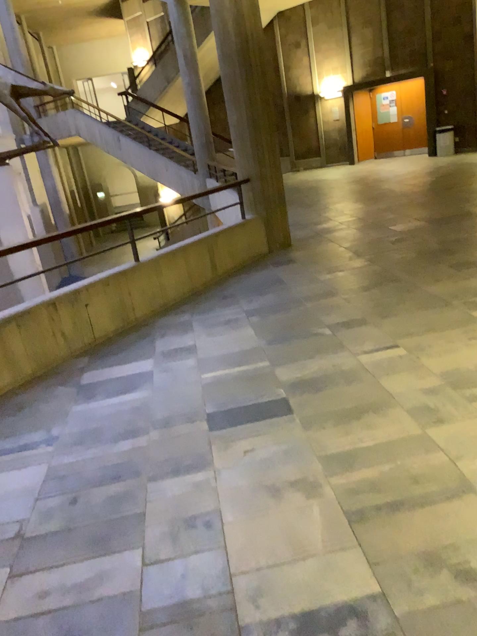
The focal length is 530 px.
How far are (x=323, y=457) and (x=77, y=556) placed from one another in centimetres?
107

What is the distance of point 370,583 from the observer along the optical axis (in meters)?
1.65

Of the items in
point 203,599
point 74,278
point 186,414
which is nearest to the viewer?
point 203,599

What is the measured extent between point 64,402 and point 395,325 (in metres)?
2.21

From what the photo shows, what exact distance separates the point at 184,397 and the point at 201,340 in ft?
2.83

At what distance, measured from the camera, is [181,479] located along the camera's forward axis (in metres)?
2.33

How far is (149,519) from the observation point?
6.90 ft

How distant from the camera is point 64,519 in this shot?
2.19 m

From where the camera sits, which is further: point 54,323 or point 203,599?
point 54,323

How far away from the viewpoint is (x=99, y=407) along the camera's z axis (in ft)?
10.3

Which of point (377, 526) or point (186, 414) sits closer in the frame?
point (377, 526)

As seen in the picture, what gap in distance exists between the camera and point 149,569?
72.8 inches

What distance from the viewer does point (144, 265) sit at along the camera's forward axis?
15.4 ft

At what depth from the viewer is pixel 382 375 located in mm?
2928

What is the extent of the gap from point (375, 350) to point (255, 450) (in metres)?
1.16

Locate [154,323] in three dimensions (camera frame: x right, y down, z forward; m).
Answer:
(-0.71, 0.10, 4.51)

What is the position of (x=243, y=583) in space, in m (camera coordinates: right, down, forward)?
(0.02, 0.89, 1.73)

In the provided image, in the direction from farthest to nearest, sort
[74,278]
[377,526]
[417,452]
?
[74,278], [417,452], [377,526]

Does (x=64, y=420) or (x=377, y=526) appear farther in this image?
(x=64, y=420)

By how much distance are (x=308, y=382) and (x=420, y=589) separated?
1477mm

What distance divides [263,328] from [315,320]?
0.39 meters

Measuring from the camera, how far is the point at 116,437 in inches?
109

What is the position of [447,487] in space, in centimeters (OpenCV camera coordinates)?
(79, 67, 200)
